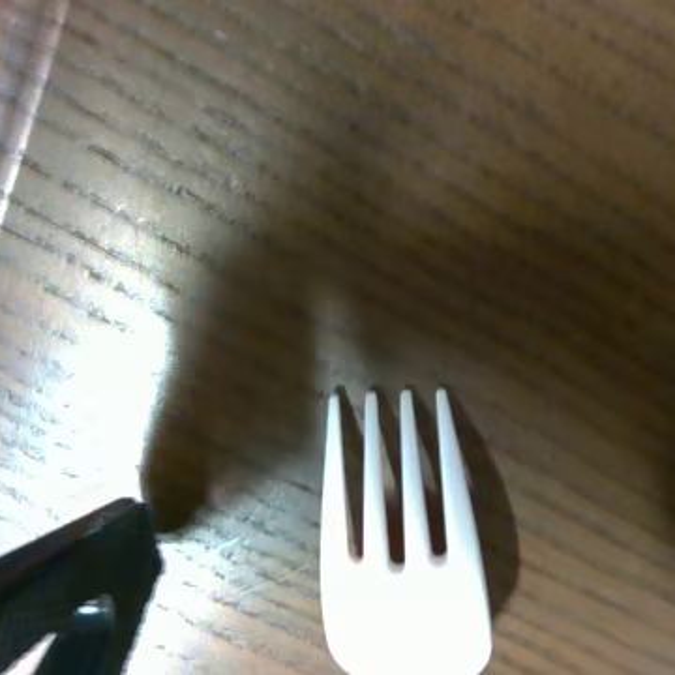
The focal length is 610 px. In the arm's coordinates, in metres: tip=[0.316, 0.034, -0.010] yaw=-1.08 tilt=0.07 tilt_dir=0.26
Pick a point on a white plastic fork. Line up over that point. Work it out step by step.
White plastic fork: pixel (404, 610)
Spot straight below the gripper: (428, 558)
Error right in the image ≈ -0.004 m
Error up in the image ≈ -0.006 m
Image right, in the arm's axes = (cos(yaw), sin(yaw)) = (cos(-1.08), sin(-1.08)) = (0.471, -0.882)
Image up, in the arm's axes = (-sin(yaw), cos(yaw)) = (0.882, 0.471)
Move = error right · image right + error up · image up = -0.004 · (0.471, -0.882) + (-0.006) · (0.882, 0.471) = (-0.007, 0.001) m
New position = tip + move = (0.316, 0.034) + (-0.007, 0.001) = (0.309, 0.035) m
Distance to move = √((-0.007)² + 0.001²) = 0.007 m
Lined up before the move (within 0.02 m)? 0.007 < 0.02, so yes
